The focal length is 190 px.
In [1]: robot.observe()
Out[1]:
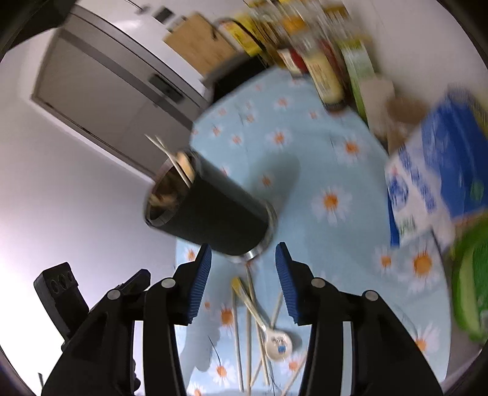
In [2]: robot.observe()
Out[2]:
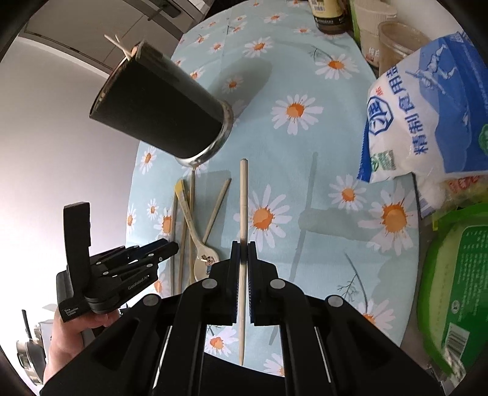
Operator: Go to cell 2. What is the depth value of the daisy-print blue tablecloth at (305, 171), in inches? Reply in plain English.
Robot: It's 7.2 inches away.
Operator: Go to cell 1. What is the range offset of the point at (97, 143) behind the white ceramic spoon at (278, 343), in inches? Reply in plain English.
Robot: Approximately 39.4 inches.
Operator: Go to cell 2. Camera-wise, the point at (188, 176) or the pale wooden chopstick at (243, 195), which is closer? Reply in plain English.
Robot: The nearer one is the pale wooden chopstick at (243, 195).
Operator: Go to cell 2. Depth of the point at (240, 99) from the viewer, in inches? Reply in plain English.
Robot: It's about 9.6 inches away.
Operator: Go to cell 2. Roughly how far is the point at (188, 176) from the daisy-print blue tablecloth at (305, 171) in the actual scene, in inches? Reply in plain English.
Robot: Close to 6.5 inches.
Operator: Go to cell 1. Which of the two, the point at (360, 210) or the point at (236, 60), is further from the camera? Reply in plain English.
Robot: The point at (236, 60).
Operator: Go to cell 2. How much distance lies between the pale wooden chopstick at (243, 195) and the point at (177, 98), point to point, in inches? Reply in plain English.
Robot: It's about 5.3 inches.
